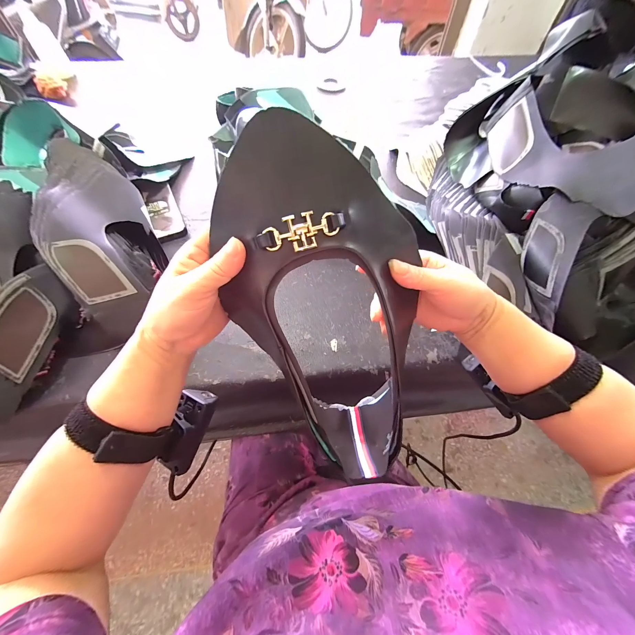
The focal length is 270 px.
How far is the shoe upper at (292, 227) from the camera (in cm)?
21.3
